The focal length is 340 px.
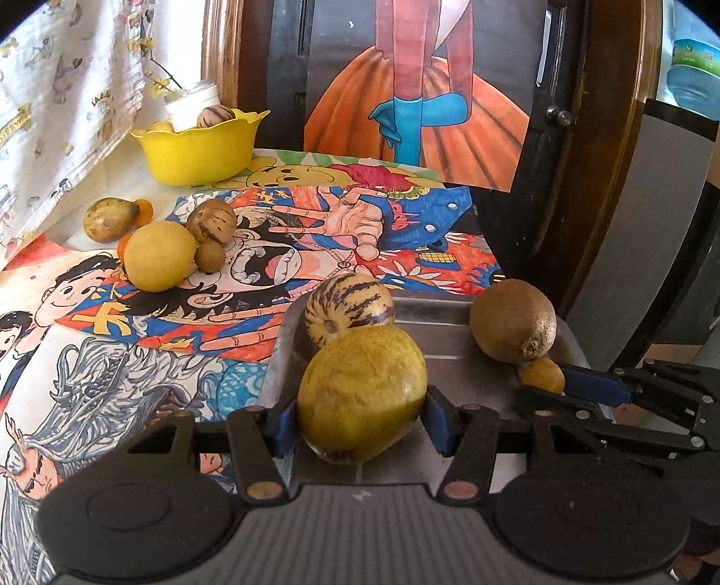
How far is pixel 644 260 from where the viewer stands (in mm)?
501

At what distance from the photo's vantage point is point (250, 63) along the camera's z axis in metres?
0.51

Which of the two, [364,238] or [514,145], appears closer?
[364,238]

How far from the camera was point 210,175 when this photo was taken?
411 millimetres

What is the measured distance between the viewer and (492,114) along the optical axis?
0.72 meters

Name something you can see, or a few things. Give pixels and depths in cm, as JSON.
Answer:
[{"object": "small fruit", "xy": [542, 376], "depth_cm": 16.8}, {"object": "yellow bowl", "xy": [203, 149], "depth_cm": 37.1}, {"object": "steel tray", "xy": [455, 356], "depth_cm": 20.9}, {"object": "striped melon", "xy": [349, 308], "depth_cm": 17.3}, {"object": "large yellow-green fruit", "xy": [362, 396], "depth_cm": 11.5}, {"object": "cartoon-print tablecloth", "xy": [315, 225], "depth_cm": 34.0}]

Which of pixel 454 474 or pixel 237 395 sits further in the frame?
pixel 237 395

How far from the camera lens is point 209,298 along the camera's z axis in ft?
0.78

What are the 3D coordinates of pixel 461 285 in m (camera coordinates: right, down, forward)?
(0.084, -0.022, 0.275)

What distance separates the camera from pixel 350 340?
0.436 ft

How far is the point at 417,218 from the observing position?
1.157 ft

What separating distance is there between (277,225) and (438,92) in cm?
63.7

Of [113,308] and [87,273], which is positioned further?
[87,273]

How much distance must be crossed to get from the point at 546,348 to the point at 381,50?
78.1 cm

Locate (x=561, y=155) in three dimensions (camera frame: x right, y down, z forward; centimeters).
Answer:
(58.1, -46.0, 77.2)

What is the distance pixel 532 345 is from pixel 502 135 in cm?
81.9

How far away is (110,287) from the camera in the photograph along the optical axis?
0.23 metres

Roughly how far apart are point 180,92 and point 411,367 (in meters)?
0.48
